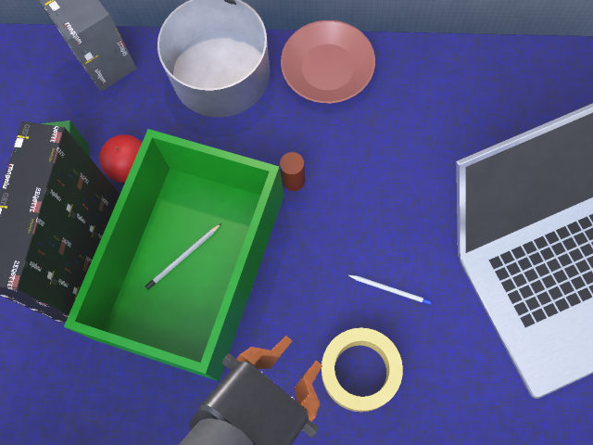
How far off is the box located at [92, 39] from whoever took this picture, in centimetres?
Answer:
Estimated at 102.7 centimeters.
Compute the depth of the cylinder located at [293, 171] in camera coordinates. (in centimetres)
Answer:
It's about 100.9 centimeters away.
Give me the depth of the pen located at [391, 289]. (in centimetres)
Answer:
Depth: 101.4 centimeters.
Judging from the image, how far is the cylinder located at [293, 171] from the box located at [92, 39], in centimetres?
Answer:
Just about 36.2 centimeters.
